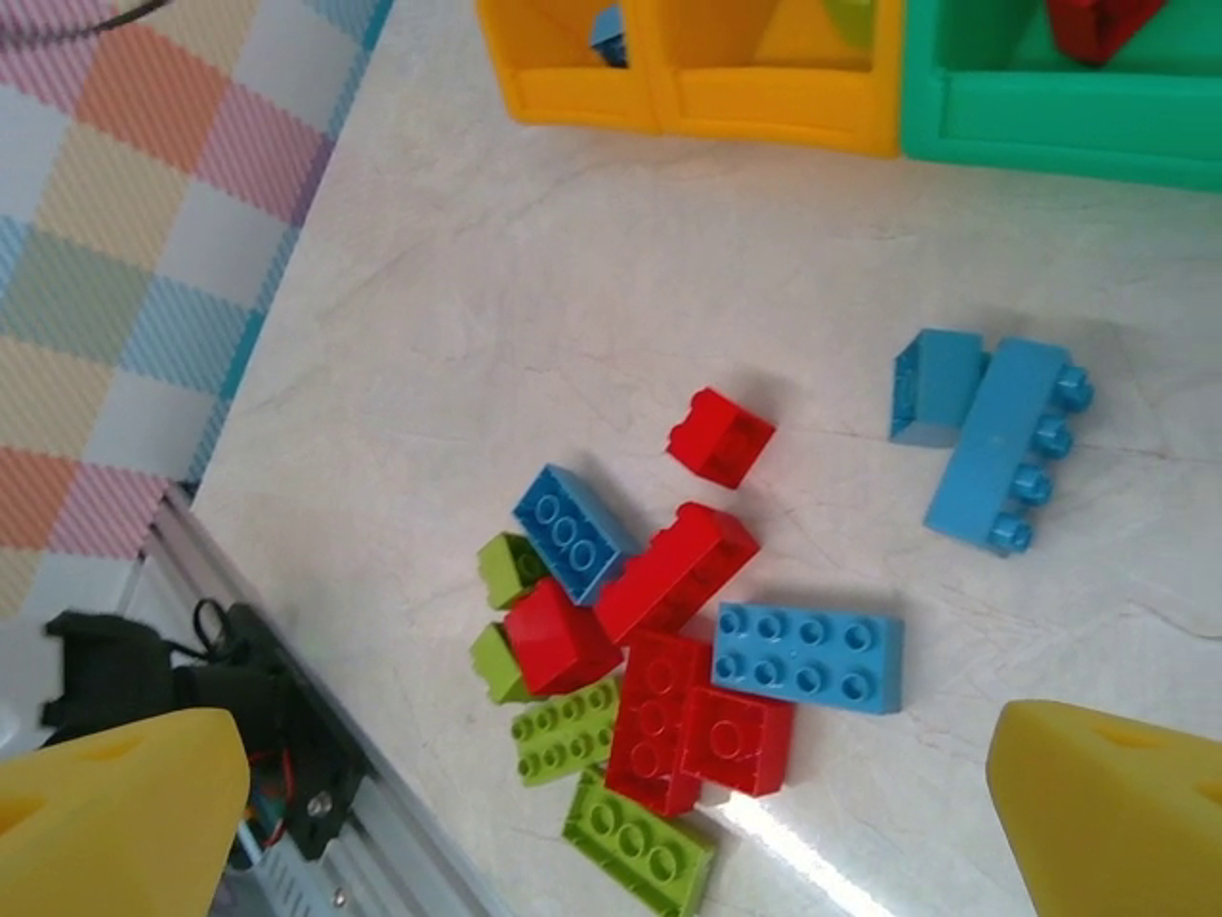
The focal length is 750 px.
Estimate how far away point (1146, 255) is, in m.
0.237
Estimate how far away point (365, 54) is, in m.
0.686
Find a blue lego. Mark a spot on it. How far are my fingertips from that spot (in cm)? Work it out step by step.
Where the fingertips would meet: at (614, 744), depth ≈ 9.3 cm
Blue lego: at (787, 654), depth ≈ 26.2 cm
Ahead = object depth - fingertip depth = 26.2 - 9.3 = 16.9 cm
Right of the fingertips ≈ 6.4 cm
Down from the fingertips ≈ 3.3 cm
Total distance = sqrt(ahead^2 + right^2 + down^2) = sqrt(16.9^2 + 6.4^2 + 3.3^2) = 18.4 cm
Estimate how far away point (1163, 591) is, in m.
0.215
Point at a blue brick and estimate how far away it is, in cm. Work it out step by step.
Pixel: (575, 533)
Edges: (541, 557), (604, 505)
Span in pixels = sqrt((604 - 541)^2 + (557 - 505)^2) = 82 px
Actual span ≈ 3.7 cm
Distance from the camera = focal length * actual span / span in pixels = 750 * 3.7 / 82 = 33.8 cm
